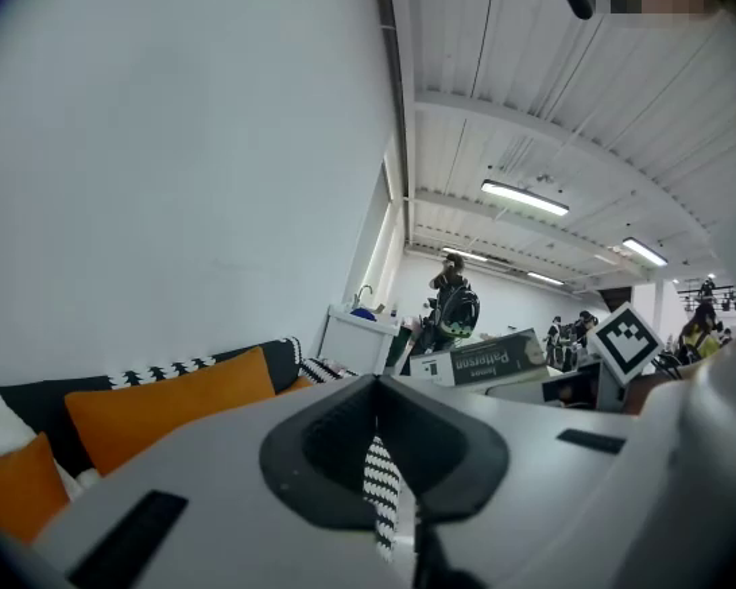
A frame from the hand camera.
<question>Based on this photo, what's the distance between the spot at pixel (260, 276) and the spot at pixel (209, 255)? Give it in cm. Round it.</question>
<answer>Close to 23cm.</answer>
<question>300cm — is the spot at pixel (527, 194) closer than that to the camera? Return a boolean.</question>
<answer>true</answer>
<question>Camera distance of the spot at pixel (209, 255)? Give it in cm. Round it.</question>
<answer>45cm or so.</answer>
